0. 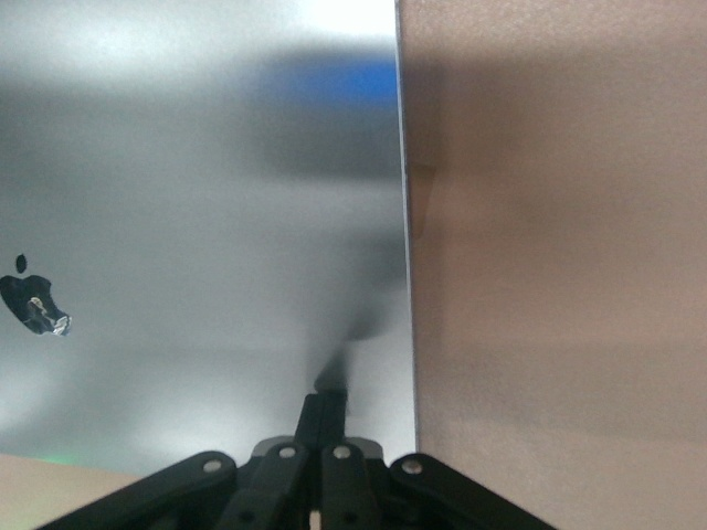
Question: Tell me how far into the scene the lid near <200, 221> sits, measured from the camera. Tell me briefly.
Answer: Around 140 mm.

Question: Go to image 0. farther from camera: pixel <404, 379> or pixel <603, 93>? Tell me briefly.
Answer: I think pixel <404, 379>.

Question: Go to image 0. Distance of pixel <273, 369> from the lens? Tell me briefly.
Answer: Pixel <273, 369> sits about 163 mm away.

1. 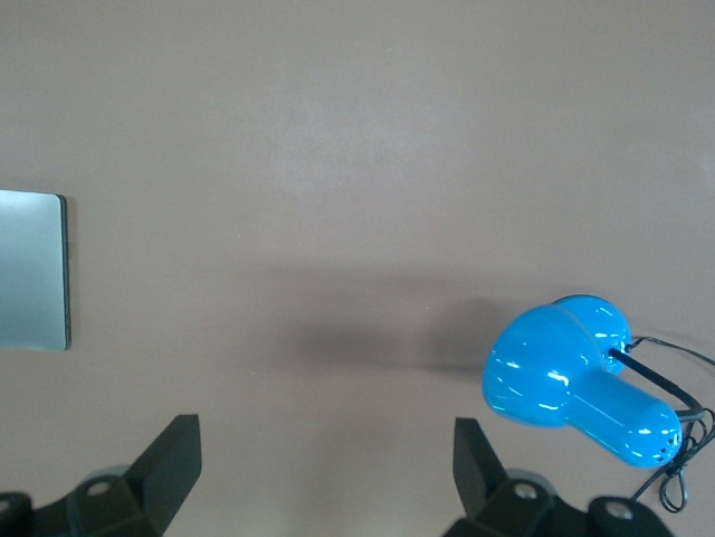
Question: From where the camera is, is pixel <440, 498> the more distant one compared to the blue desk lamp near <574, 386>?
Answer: yes

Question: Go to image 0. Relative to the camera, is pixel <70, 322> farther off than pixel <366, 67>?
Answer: yes

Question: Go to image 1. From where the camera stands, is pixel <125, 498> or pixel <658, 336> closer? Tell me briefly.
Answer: That would be pixel <125, 498>.

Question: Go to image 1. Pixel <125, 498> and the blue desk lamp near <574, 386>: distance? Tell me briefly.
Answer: Approximately 328 mm.

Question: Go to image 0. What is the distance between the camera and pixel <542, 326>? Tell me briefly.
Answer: Somewhere near 140 mm.

